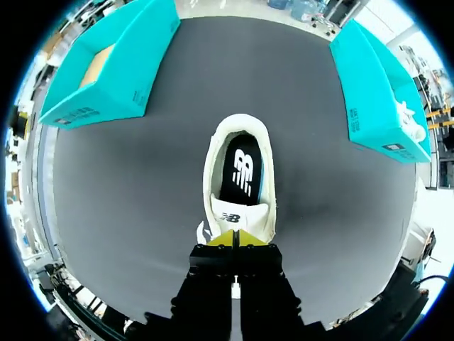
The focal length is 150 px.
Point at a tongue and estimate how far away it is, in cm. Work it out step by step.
Position in the image: (234, 217)
Edge pixels: (213, 212), (265, 221)
Apparent size = sqrt((265 - 213)**2 + (221 - 212)**2) = 53 px
Actual size ~ 5.1 cm
Distance = focal length * actual size / apparent size = 150 * 5.1 / 53 = 14.4 cm
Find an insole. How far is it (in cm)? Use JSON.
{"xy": [242, 172], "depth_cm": 19.6}
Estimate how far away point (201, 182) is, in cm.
23.7
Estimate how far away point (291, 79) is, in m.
0.239
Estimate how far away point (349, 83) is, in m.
0.215
